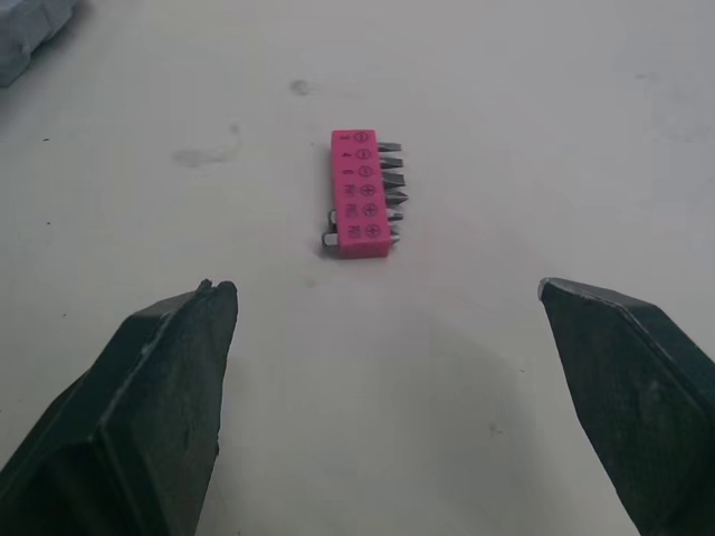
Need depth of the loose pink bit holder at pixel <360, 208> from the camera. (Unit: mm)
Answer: 139 mm.
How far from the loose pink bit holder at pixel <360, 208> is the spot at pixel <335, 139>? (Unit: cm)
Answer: 3 cm.
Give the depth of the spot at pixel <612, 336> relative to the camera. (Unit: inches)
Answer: 3 in.
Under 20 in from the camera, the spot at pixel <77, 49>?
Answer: Yes.
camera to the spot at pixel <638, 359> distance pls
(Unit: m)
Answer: 0.06 m.
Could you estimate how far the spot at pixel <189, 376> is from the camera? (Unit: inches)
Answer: 3 in.
